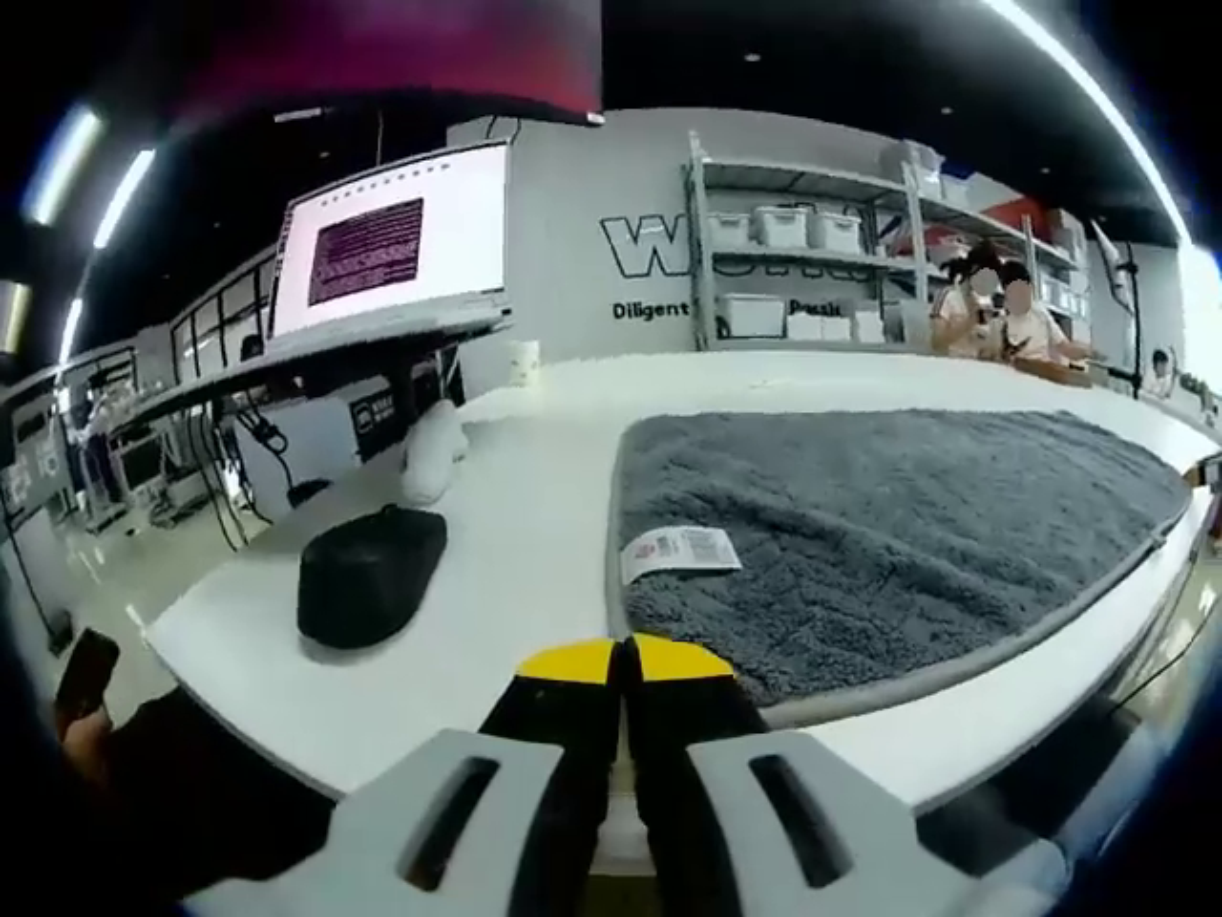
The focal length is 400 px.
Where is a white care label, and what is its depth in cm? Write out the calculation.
Pixel: (680, 553)
Edges: (622, 559), (731, 544)
Size in the image = √((731 - 622)² + (559 - 544)²) = 110 px
True size ≈ 5.0 cm
Depth = focal length · true size / size in the image = 400 · 5.0 / 110 = 18.2 cm
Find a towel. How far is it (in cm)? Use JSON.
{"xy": [898, 526], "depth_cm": 17.0}
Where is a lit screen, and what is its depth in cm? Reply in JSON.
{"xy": [392, 239], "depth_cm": 38.1}
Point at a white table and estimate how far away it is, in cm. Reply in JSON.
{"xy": [526, 488], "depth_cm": 27.1}
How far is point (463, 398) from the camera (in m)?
2.857
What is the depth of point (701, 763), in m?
0.053
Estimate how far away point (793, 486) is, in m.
0.229
